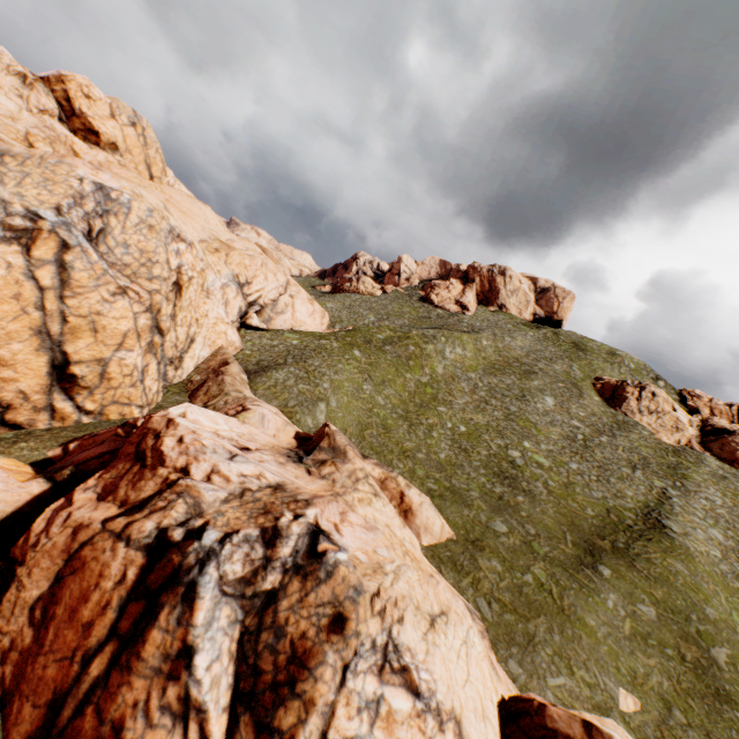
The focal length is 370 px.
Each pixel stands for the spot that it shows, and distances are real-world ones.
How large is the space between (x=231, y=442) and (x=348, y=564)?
12.5 meters

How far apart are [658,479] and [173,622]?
148 feet

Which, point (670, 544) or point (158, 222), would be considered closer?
point (158, 222)

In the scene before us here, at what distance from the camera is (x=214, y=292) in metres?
35.1

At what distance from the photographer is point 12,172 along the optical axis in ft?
63.6

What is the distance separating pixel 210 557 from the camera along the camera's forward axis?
10891 millimetres

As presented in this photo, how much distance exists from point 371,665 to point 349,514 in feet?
16.2

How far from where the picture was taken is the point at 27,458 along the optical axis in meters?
19.1

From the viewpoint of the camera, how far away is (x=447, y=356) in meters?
53.0

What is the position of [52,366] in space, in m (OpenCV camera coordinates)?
(-18.08, -0.16, 21.08)

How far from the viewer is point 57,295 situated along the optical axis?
2020cm

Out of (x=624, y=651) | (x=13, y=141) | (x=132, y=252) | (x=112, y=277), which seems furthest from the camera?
(x=13, y=141)

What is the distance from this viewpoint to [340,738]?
8.84 metres

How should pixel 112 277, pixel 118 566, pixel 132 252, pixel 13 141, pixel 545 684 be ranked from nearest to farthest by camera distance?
pixel 118 566 → pixel 545 684 → pixel 112 277 → pixel 132 252 → pixel 13 141

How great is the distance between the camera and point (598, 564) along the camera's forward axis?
23953 mm

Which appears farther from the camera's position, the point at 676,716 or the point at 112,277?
the point at 112,277

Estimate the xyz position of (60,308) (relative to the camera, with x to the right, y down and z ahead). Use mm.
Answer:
(-17084, -3353, 20438)

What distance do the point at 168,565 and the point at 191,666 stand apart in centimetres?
271

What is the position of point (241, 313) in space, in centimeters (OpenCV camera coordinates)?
(-1383, -607, 4006)

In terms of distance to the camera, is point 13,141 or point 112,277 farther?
point 13,141

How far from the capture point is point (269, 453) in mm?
22094

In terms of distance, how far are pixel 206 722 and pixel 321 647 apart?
2961 mm

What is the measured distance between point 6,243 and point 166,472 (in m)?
15.0
